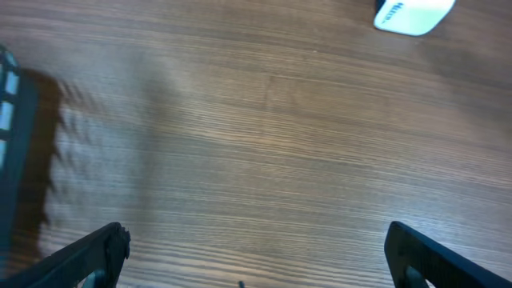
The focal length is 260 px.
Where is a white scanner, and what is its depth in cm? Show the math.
Position in the image: (410, 17)
Edge pixels: (375, 18), (442, 18)
Size in the image = 442 - 375 = 67 px
Actual size: about 8.8 cm
Depth = focal length * actual size / size in the image = 260 * 8.8 / 67 = 34.1 cm
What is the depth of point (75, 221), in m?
0.276
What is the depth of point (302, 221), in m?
0.305
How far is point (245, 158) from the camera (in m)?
0.314
